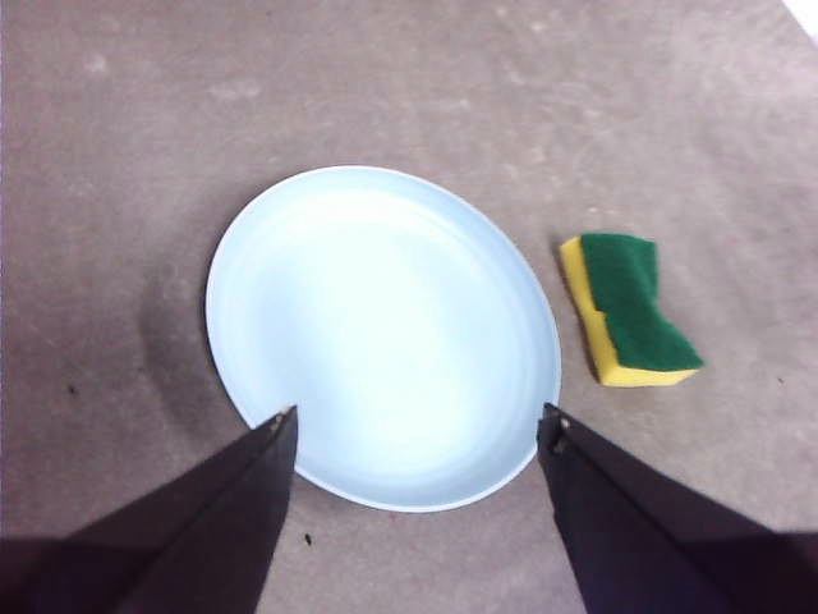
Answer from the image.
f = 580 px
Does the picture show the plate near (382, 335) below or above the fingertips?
above
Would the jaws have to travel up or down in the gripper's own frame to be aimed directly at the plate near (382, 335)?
down
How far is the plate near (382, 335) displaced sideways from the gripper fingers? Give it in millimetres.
left by 21 millimeters
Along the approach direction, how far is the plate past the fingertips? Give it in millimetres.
195 millimeters
